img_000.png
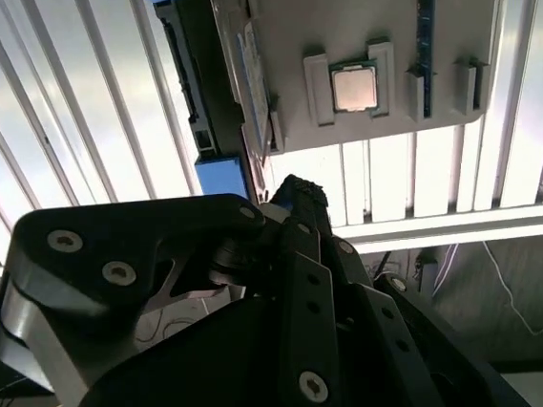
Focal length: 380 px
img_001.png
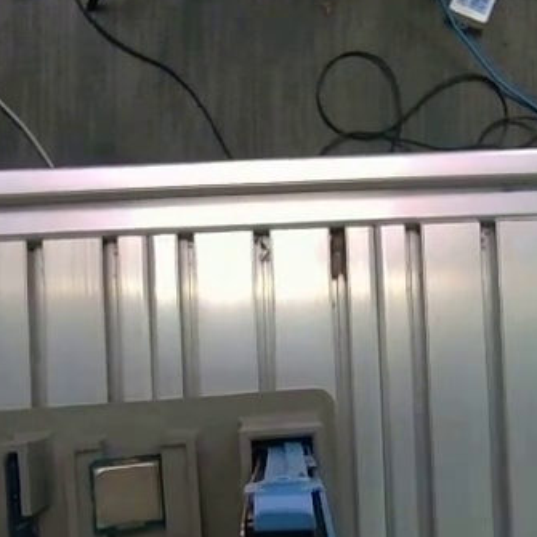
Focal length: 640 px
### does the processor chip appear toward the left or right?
left

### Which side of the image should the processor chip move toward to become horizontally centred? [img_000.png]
left

